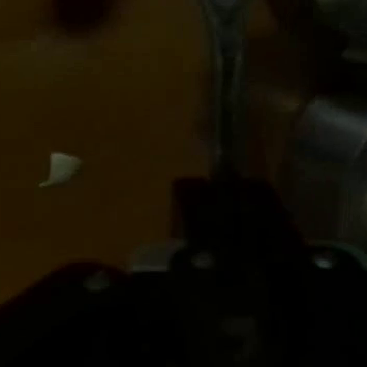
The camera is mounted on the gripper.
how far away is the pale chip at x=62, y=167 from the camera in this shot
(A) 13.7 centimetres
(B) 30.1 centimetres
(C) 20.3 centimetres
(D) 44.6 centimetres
(C)
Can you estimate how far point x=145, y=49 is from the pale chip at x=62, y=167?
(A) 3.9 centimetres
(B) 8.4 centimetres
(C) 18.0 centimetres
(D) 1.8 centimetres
(A)
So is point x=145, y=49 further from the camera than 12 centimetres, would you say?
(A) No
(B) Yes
(B)
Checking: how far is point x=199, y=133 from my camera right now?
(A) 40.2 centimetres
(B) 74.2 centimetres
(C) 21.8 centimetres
(C)
